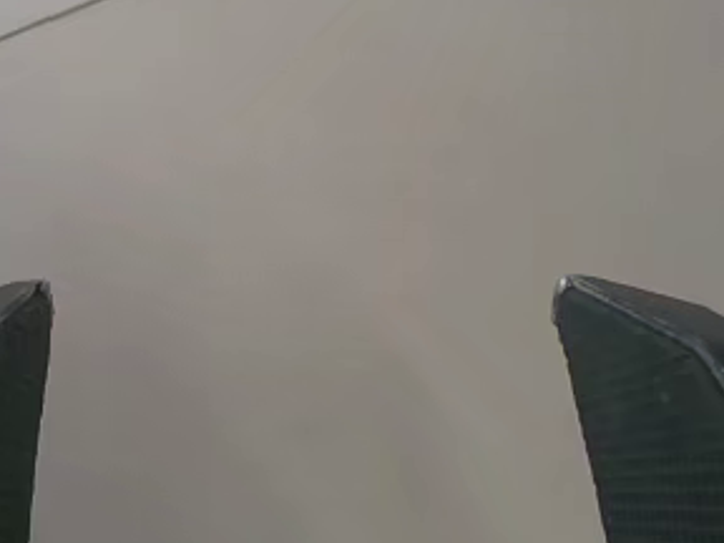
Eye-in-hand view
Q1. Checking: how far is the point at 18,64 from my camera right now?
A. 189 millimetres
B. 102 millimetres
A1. A. 189 millimetres

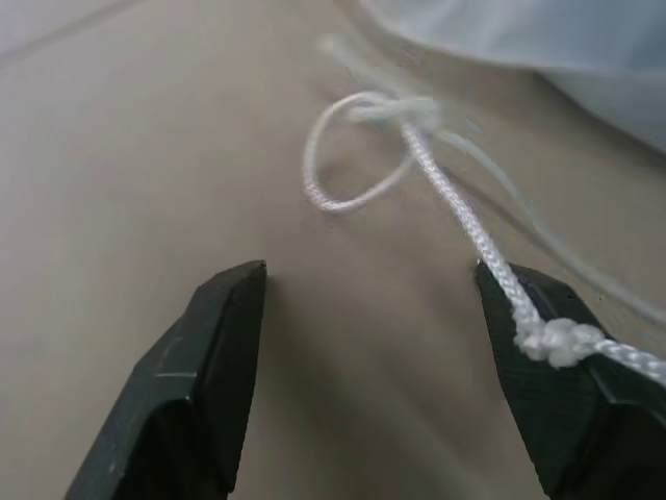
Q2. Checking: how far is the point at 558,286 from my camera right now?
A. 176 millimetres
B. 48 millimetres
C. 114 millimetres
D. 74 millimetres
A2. D. 74 millimetres

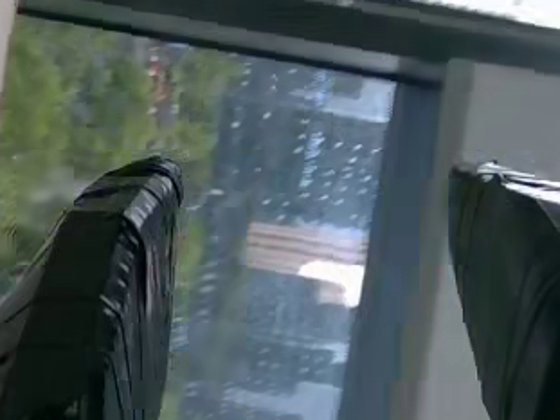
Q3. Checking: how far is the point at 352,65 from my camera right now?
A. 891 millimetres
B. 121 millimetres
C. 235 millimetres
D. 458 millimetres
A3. A. 891 millimetres

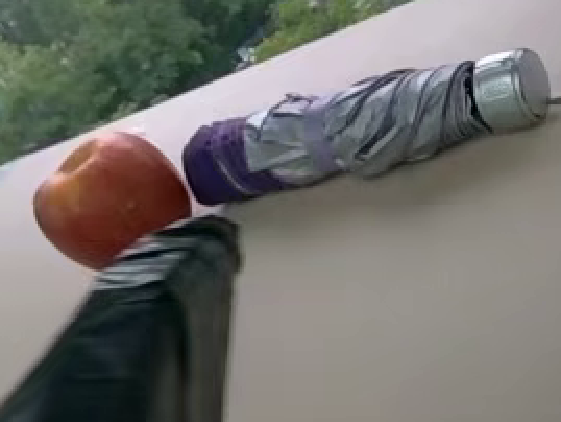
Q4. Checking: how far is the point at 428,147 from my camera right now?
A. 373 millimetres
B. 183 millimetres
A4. A. 373 millimetres

